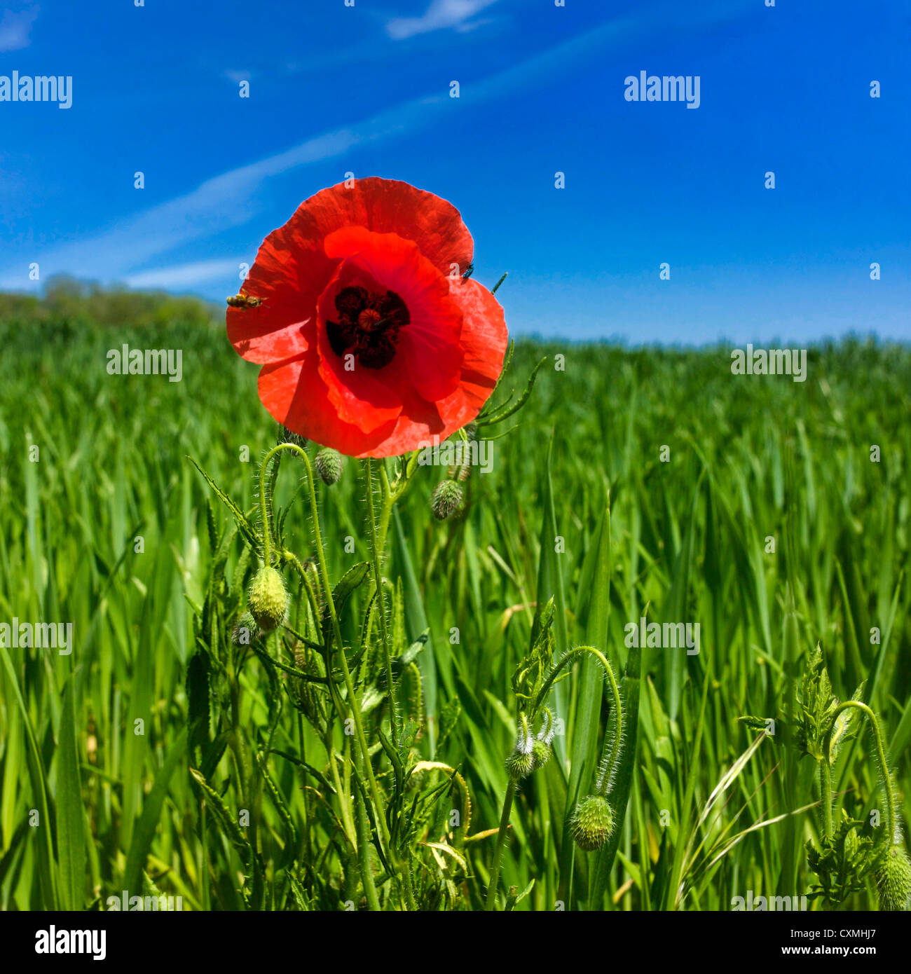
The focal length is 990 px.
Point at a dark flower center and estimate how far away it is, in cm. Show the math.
Pixel: (367, 325)
Edge pixels: (357, 361), (379, 294)
Apparent size = √((379 - 357)² + (361 - 294)²) = 71 px
Actual size ≈ 2.1 cm
Depth = focal length × actual size / apparent size = 990 × 2.1 / 71 = 29.3 cm
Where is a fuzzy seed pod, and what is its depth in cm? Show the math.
Pixel: (268, 598)
Edge pixels: (266, 566), (269, 629)
Apparent size = √((269 - 266)² + (629 - 566)²) = 63 px
Actual size ≈ 1.7 cm
Depth = focal length × actual size / apparent size = 990 × 1.7 / 63 = 26.7 cm
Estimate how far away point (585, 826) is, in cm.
28.4
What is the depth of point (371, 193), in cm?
27.8
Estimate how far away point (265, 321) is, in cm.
27.6
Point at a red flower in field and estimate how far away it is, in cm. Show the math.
Pixel: (369, 319)
Edge pixels: (332, 187), (408, 448)
Apparent size = √((408 - 332)² + (448 - 187)²) = 272 px
Actual size ≈ 7.6 cm
Depth = focal length × actual size / apparent size = 990 × 7.6 / 272 = 27.7 cm
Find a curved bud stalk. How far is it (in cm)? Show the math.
Pixel: (524, 757)
Edge pixels: (491, 909), (594, 648)
Apparent size = √((594 - 491)² + (909 - 648)²) = 281 px
Actual size ≈ 8.1 cm
Depth = focal length × actual size / apparent size = 990 × 8.1 / 281 = 28.5 cm
